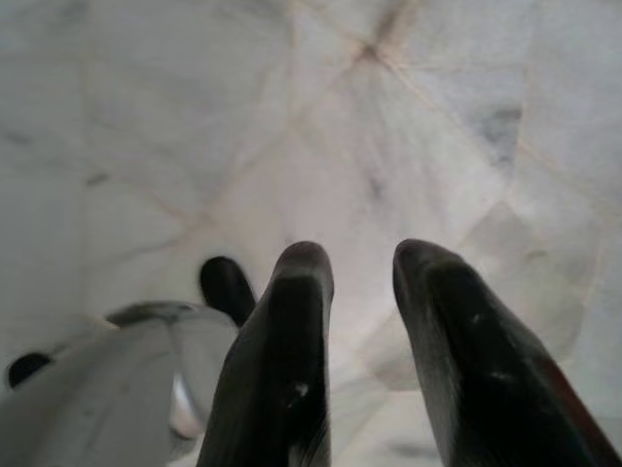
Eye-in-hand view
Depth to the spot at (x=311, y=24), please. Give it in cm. 67.4
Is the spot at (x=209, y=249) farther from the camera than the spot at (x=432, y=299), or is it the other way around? spot at (x=209, y=249)
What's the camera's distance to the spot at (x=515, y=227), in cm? 69.8
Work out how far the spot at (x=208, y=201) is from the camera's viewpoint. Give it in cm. 66.7
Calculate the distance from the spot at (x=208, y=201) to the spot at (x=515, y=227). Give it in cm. 51.4
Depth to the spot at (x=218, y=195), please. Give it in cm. 66.8
